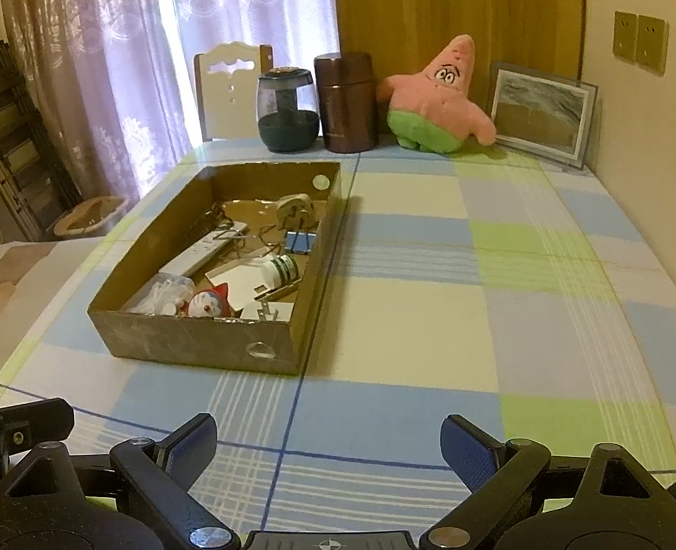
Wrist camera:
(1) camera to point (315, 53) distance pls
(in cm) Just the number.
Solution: 149.1
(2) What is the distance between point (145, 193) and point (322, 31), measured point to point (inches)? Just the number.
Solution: 46.8
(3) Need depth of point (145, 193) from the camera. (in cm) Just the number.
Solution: 192.8
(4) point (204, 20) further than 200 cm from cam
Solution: Nope.
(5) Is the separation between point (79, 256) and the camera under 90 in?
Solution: Yep.
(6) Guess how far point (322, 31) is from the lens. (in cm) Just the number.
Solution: 142.4
